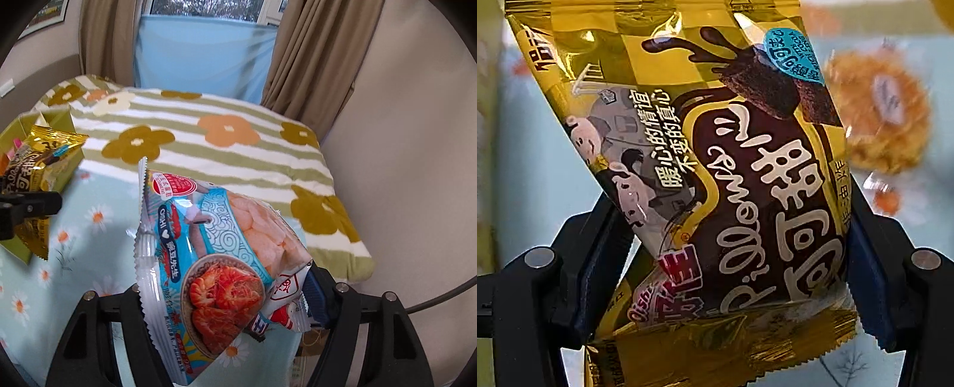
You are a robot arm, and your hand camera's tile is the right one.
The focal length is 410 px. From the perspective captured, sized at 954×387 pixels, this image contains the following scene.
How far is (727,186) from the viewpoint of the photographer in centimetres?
8.1

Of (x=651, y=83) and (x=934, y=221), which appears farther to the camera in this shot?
(x=934, y=221)

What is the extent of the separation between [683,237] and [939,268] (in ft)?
0.167

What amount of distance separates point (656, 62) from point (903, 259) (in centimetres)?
6.7

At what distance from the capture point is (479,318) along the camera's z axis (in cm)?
7.0

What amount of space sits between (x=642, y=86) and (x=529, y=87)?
0.215m

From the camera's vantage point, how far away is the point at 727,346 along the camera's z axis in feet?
0.328

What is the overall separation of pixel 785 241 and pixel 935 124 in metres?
0.252

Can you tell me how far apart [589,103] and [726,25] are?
0.040m

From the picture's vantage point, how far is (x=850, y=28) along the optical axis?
0.452 metres

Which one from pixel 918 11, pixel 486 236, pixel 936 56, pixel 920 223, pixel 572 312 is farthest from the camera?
pixel 918 11

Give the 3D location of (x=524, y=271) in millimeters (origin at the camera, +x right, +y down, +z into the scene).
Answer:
(-38, 18, 75)

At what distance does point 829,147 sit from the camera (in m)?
0.090

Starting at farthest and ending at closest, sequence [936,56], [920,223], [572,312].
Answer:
1. [936,56]
2. [920,223]
3. [572,312]

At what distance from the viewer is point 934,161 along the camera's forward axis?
0.886ft

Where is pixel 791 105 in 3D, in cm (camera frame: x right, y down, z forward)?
(1.7, -2.0, 9.0)

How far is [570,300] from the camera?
0.244 ft

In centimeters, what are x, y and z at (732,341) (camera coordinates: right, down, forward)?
(0.4, 3.8, 10.0)

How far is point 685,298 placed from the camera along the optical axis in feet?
0.267

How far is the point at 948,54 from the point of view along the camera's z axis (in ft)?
0.987

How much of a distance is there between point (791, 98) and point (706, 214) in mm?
34

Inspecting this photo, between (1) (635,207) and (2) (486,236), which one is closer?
(1) (635,207)

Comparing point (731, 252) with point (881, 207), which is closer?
point (731, 252)
